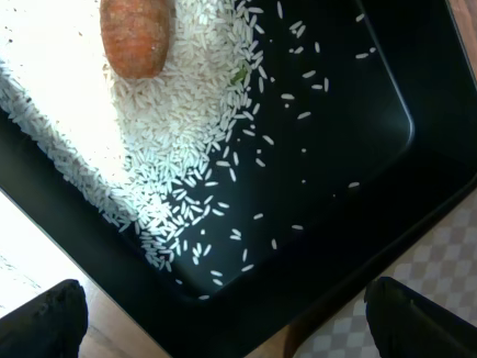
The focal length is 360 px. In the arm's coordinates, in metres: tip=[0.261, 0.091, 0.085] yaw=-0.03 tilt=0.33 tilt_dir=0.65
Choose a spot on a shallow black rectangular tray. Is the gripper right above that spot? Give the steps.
Shallow black rectangular tray: at (402, 127)
Going straight down, the gripper lands at: (176, 193)
Offset right in the picture ~ 0.132 m
Offset up in the picture ~ 0.031 m
Picture right, in the arm's axes = (cos(yaw), sin(yaw)) = (cos(-0.03), sin(-0.03)) = (1.000, -0.030)
Picture up, in the arm's axes = (-sin(yaw), cos(yaw)) = (0.030, 1.000)
Move = offset right * picture right + offset up * picture up = 0.132 * (1.000, -0.030) + 0.031 * (0.030, 1.000) = (0.133, 0.027) m
Goal = tip + move = (0.261, 0.091) + (0.133, 0.027) = (0.394, 0.118) m
Distance to move = sqrt(0.133**2 + 0.027**2) = 0.136 m
Lined up (within 0.02 m)? 0.136 >= 0.02, so no
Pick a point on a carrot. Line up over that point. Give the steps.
Carrot: at (135, 19)
Going straight down, the gripper lands at: (176, 193)
Offset right in the picture ~ -0.016 m
Offset up in the picture ~ 0.079 m
Picture right, in the arm's axes = (cos(yaw), sin(yaw)) = (cos(-0.03), sin(-0.03)) = (1.000, -0.030)
Picture up, in the arm's axes = (-sin(yaw), cos(yaw)) = (0.030, 1.000)
Move = offset right * picture right + offset up * picture up = -0.016 * (1.000, -0.030) + 0.079 * (0.030, 1.000) = (-0.014, 0.079) m
Goal = tip + move = (0.261, 0.091) + (-0.014, 0.079) = (0.247, 0.170) m
Distance to move = sqrt((-0.014)**2 + 0.079**2) = 0.080 m
Lined up to begin with (within 0.02 m)? 0.080 >= 0.02, so no
